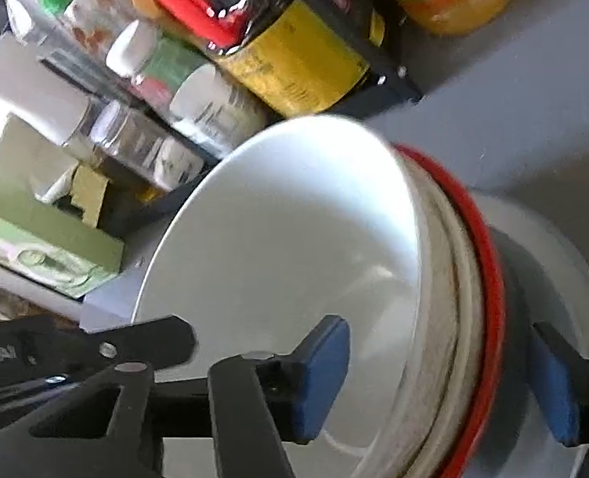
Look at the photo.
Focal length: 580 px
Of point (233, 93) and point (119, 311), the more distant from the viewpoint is point (119, 311).
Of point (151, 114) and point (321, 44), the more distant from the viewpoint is point (151, 114).
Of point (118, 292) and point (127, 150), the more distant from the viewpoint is point (118, 292).
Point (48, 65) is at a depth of 45 cm.
